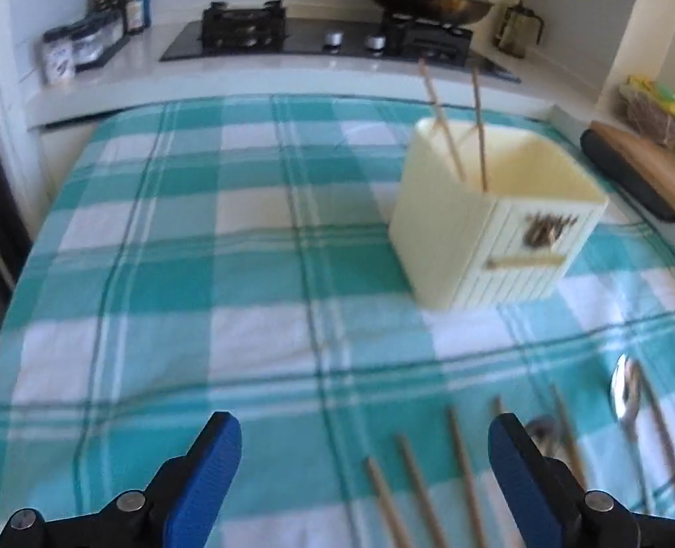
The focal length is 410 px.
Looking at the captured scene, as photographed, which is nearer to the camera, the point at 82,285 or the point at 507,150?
the point at 82,285

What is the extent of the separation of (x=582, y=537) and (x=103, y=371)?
0.309 metres

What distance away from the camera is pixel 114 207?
40.6 cm

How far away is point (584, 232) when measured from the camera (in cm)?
30.8

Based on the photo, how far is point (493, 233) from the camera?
0.285 meters

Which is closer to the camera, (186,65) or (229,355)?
(229,355)

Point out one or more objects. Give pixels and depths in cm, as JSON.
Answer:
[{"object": "cream utensil holder", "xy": [498, 219], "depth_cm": 27.5}, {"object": "teal checked cloth", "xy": [206, 298], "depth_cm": 32.9}, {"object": "metal spoon", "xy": [625, 390], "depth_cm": 28.5}]

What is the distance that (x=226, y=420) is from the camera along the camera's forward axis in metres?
0.105

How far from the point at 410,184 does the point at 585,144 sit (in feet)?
1.689

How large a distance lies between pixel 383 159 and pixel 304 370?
0.335 metres

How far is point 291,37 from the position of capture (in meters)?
0.776

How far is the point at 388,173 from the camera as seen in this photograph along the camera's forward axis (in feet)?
1.650

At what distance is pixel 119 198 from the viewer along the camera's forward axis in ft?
1.372

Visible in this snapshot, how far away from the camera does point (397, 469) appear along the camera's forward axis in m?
0.244

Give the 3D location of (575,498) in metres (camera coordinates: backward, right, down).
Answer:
(-0.065, 0.050, 0.046)

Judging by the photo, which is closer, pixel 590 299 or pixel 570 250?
pixel 570 250

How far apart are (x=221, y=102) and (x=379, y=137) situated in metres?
0.262

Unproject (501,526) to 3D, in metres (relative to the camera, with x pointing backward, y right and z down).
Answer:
(-0.216, 0.107, 0.166)
